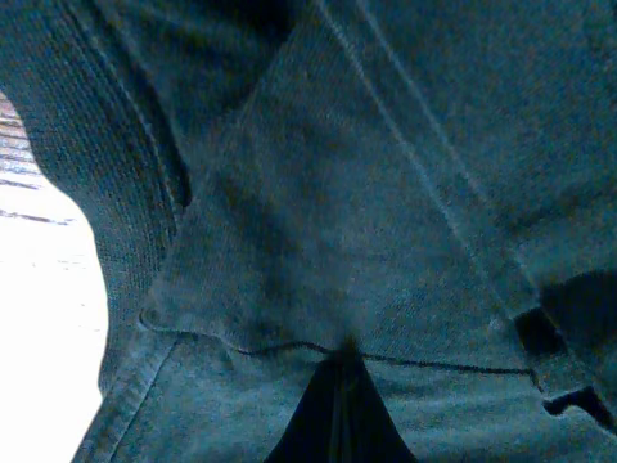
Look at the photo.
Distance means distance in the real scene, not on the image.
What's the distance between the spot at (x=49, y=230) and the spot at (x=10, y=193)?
1.0 cm
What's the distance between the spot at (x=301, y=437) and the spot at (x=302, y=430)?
0.2 cm
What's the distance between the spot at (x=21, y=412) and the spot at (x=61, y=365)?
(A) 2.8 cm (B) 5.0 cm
A
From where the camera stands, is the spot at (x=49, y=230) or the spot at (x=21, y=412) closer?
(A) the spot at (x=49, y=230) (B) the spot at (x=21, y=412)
A
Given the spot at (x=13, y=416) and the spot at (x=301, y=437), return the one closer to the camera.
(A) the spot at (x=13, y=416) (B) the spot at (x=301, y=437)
B
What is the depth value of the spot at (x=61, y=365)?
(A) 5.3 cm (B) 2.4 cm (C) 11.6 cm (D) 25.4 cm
C
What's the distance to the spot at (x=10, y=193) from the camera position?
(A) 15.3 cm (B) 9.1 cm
B
